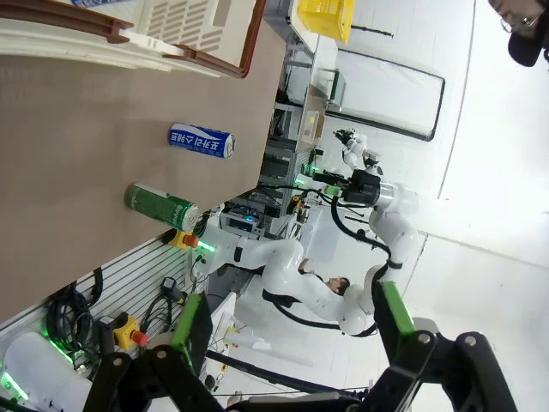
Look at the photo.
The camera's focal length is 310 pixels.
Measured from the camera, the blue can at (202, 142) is 0.6 meters away.
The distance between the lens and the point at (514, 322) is 4.1 meters.
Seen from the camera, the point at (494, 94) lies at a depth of 3.5 meters.
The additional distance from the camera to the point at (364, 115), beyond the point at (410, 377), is 4.2 meters.
